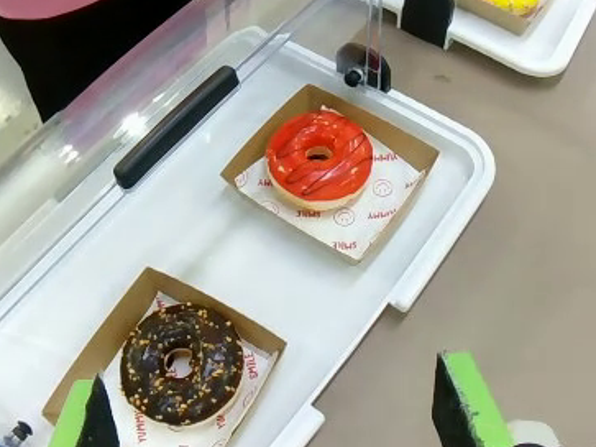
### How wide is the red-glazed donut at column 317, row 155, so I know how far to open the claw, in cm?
8.9cm

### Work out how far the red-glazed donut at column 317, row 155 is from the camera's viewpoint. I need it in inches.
Depth: 20.1in.

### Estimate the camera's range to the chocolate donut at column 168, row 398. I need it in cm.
Looks like 40.4cm.

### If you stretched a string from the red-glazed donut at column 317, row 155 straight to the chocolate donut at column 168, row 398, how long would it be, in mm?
Close to 239mm.

